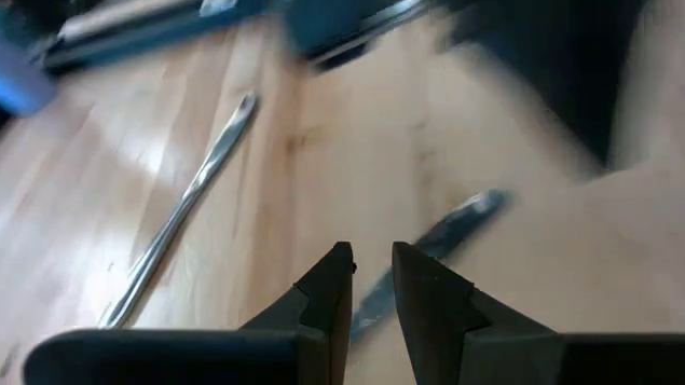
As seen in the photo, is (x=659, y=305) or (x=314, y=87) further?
(x=314, y=87)

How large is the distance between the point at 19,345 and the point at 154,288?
0.102 metres

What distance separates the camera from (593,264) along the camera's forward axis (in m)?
0.165

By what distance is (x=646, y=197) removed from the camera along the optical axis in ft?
0.575

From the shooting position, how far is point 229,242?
233mm

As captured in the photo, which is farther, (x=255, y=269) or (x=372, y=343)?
(x=255, y=269)

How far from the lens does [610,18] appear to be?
0.336 feet

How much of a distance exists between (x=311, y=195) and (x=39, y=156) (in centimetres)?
32.8

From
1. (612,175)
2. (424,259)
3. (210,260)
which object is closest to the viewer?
(424,259)

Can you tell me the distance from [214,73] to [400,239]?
0.899ft

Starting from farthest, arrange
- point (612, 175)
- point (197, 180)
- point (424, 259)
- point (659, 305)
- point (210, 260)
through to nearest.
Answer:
point (197, 180) → point (210, 260) → point (612, 175) → point (659, 305) → point (424, 259)

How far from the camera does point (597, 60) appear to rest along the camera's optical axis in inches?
4.13

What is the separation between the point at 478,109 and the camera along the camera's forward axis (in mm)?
237

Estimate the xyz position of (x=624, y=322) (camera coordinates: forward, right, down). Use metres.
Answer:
(0.149, 0.123, 0.057)

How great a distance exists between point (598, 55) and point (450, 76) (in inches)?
6.49

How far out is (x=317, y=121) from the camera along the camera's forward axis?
10.81 inches

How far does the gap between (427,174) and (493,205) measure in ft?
0.143

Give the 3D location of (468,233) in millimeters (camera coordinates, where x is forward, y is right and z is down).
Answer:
(191, 69, 23)

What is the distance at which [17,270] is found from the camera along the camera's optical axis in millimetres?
277

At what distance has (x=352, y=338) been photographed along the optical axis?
0.177 meters

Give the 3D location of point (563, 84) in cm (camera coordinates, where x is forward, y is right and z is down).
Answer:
(10.9, 7.0, -3.4)

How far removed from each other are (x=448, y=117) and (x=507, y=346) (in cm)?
21.5

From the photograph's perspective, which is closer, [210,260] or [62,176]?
[210,260]
